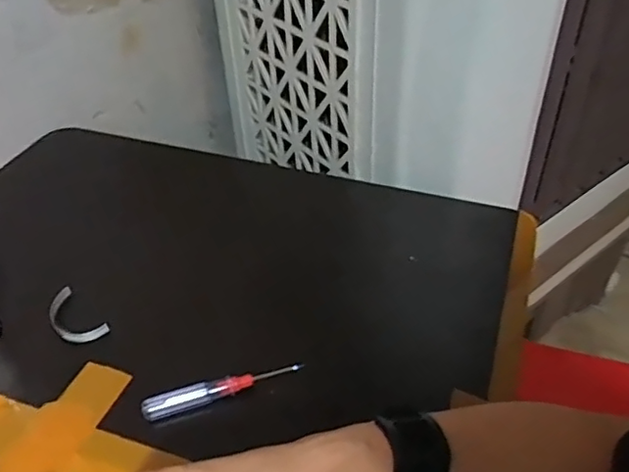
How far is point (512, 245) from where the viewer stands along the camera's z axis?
631mm

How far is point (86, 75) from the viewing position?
31.94 inches

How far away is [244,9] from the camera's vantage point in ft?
2.89

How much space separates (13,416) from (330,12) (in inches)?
21.78

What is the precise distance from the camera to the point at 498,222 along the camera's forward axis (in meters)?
0.62

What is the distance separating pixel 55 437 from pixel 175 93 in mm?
706

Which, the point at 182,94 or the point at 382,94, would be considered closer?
the point at 382,94

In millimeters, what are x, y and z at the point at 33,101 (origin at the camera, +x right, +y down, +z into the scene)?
(-351, -169, 741)

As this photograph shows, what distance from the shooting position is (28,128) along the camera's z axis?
29.18 inches

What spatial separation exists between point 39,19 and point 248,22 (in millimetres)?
294

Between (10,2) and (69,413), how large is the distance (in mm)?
492

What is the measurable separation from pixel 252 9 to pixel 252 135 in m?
0.24

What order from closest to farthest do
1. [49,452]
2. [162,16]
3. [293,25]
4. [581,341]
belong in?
[49,452]
[293,25]
[162,16]
[581,341]

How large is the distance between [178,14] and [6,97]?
14.14 inches

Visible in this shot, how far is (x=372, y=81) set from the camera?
0.73 meters

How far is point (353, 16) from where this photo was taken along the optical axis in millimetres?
690

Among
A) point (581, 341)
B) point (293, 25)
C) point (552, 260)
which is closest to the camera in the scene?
point (293, 25)

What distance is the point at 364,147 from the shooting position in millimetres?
810

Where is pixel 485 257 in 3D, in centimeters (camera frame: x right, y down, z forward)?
(18.9, 2.3, 65.4)

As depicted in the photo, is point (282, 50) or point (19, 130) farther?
point (282, 50)

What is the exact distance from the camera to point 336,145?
853mm

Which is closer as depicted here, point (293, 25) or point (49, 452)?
point (49, 452)

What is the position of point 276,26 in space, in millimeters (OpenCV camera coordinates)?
(-53, -294, 831)
